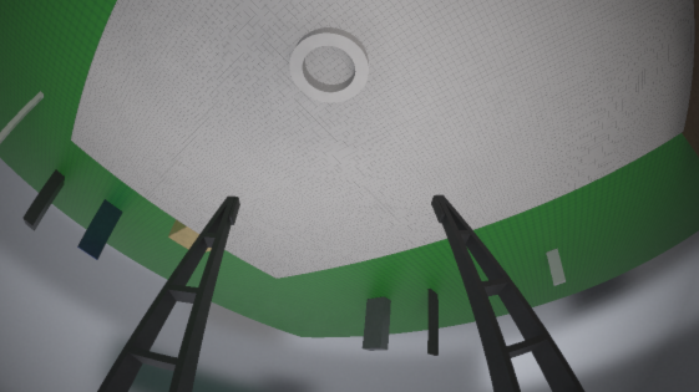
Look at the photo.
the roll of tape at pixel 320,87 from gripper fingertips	12.6 in
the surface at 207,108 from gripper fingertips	17.5 in
